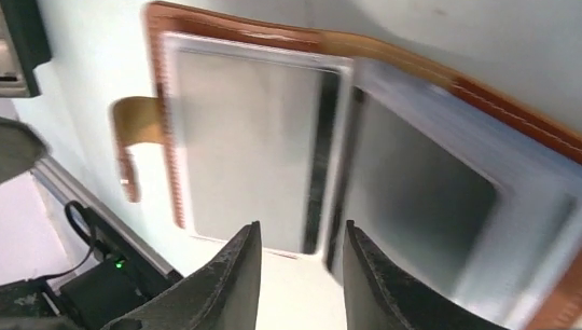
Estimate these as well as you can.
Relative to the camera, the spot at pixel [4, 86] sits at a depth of 34.1 cm.
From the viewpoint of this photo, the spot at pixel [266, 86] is 14.7 cm away.
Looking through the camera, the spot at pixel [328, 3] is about 14.8 cm away.
